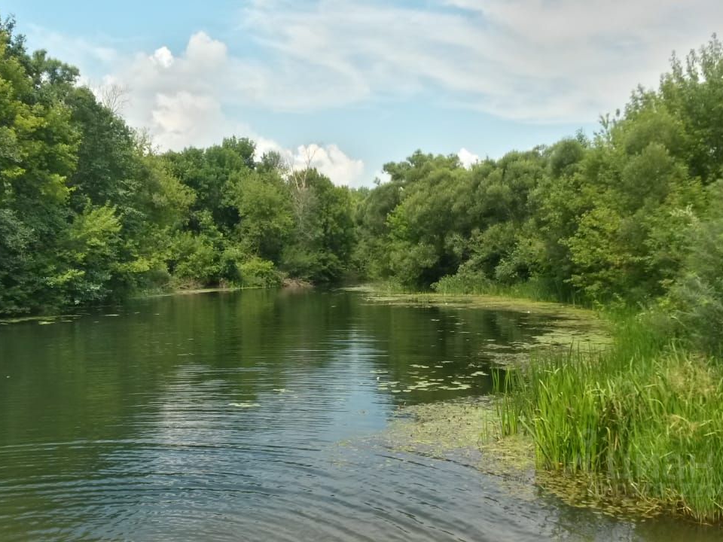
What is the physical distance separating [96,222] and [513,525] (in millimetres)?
30871

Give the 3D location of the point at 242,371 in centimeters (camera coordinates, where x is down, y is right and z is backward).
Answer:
(214, -253, -1383)

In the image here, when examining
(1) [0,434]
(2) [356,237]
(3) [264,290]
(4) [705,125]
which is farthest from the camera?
(2) [356,237]

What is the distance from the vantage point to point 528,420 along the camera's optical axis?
8712 millimetres

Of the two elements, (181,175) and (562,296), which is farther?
(181,175)

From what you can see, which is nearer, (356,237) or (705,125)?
(705,125)

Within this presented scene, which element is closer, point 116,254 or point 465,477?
point 465,477

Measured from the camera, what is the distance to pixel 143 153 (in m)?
49.2

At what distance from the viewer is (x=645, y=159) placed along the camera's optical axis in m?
21.7

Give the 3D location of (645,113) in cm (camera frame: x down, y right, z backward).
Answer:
(-549, 988, -2320)

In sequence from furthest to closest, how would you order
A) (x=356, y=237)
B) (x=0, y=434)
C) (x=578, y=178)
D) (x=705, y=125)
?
(x=356, y=237) → (x=578, y=178) → (x=705, y=125) → (x=0, y=434)

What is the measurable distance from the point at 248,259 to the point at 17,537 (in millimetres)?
61645

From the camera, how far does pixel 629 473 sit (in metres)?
6.58

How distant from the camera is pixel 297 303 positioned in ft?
125

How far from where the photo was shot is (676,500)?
6190 millimetres

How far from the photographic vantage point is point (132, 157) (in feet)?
137

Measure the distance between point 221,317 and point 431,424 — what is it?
65.0ft

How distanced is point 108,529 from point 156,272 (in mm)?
43963

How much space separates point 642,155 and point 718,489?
58.8 feet

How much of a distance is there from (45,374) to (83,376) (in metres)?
0.92

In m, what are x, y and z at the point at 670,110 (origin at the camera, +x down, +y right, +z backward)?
(-5.67, 10.88, -23.54)

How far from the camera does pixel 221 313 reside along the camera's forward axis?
30.0 meters

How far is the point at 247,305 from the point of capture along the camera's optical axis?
36.4m
